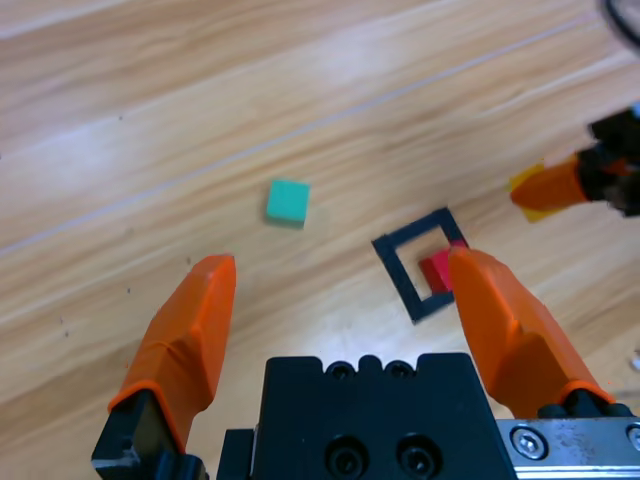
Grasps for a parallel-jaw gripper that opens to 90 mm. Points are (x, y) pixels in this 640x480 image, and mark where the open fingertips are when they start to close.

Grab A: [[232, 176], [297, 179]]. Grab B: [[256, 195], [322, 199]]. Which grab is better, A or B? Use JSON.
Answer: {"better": "B", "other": "slips"}

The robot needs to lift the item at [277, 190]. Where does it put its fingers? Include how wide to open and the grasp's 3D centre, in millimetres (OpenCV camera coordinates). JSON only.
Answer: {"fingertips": [[260, 204], [315, 213]], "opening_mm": 61, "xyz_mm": [-34, -37, 432]}

